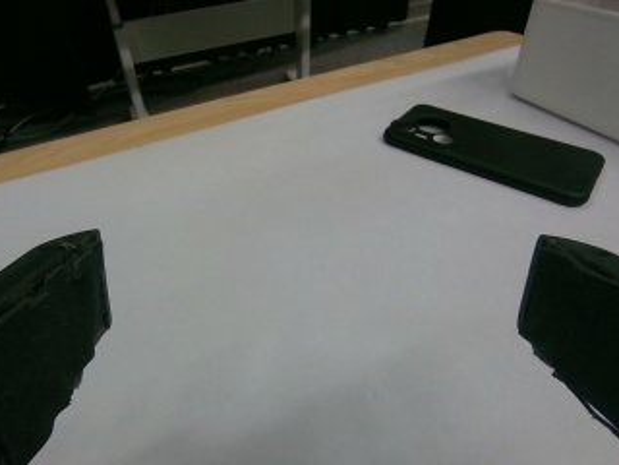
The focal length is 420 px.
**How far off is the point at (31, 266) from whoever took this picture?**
2.6in

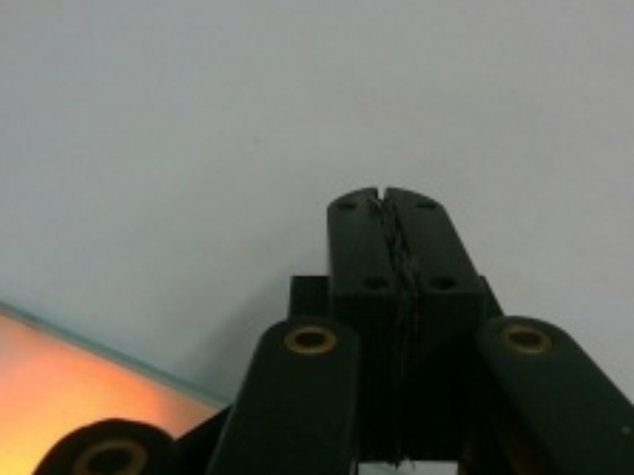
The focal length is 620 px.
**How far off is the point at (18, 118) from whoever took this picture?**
6.4in

